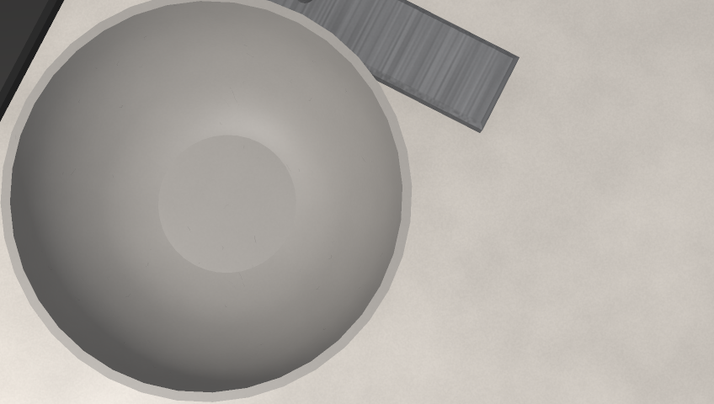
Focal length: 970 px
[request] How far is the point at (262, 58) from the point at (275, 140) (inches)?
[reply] 1.3 in
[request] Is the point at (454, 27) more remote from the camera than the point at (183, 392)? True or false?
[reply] true
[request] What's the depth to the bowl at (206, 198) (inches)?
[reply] 14.1 in
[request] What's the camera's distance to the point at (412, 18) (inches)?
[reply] 13.9 in
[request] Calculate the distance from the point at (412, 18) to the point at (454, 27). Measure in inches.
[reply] 0.6 in
